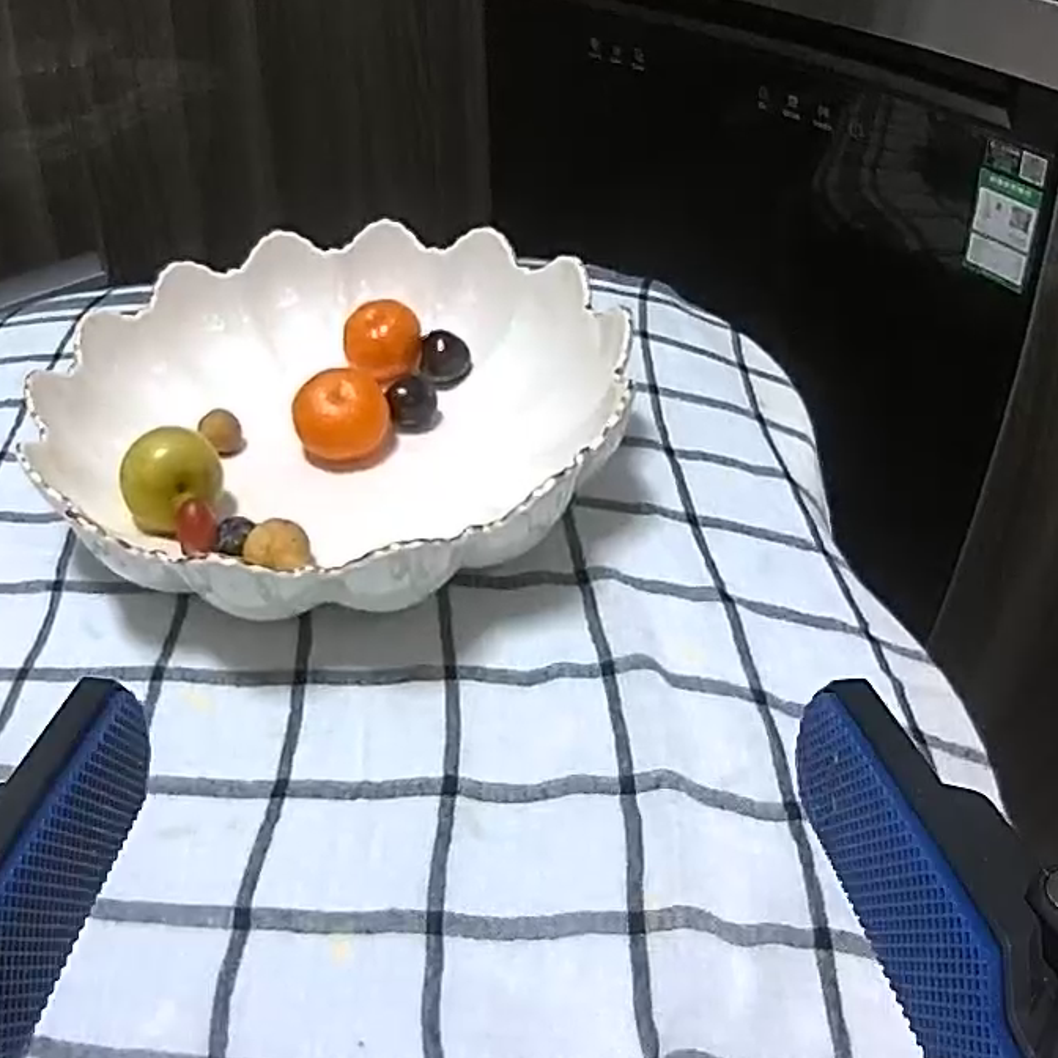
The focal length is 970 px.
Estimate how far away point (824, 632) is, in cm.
35.7
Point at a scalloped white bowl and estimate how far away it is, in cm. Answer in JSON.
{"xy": [112, 394], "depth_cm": 47.7}
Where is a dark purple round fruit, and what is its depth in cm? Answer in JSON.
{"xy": [410, 402], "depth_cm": 48.3}
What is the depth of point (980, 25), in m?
0.461
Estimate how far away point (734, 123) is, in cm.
66.8
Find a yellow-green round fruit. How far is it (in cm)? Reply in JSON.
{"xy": [173, 465], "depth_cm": 41.0}
